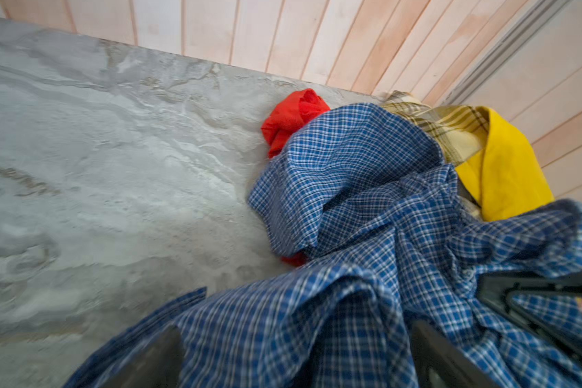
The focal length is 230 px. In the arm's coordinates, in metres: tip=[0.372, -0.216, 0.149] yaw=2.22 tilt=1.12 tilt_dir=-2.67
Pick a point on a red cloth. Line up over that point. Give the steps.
Red cloth: at (303, 106)
Spot straight below the gripper: (237, 360)
Gap right in the picture ≈ 0.043 m
Gap up in the picture ≈ 0.280 m
Picture right, in the arm's axes = (cos(yaw), sin(yaw)) = (cos(2.22), sin(2.22)) = (-0.605, 0.797)
Picture up, in the arm's axes = (-sin(yaw), cos(yaw)) = (-0.797, -0.605)
Move = gap right × picture right + gap up × picture up = 0.043 × (-0.605, 0.797) + 0.280 × (-0.797, -0.605) = (-0.249, -0.135) m
Goal = tip + move = (0.372, -0.216) + (-0.249, -0.135) = (0.123, -0.351) m
Length of the move = √((-0.249)² + (-0.135)²) = 0.283 m
Lined up before the move (within 0.02 m)? 0.283 ≥ 0.02, so no
